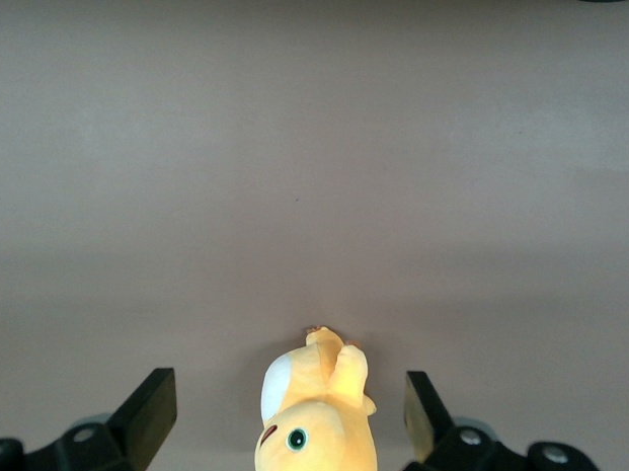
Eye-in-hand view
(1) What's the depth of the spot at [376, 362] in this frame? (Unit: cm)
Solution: 54.8 cm.
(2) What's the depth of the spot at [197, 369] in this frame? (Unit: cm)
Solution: 56.0 cm.
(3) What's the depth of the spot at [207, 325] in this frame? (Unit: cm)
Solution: 55.2 cm.
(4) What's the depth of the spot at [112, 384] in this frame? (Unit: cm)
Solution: 57.2 cm.
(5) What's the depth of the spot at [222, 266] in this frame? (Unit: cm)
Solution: 54.0 cm.
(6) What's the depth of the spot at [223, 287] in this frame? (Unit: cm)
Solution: 54.3 cm.
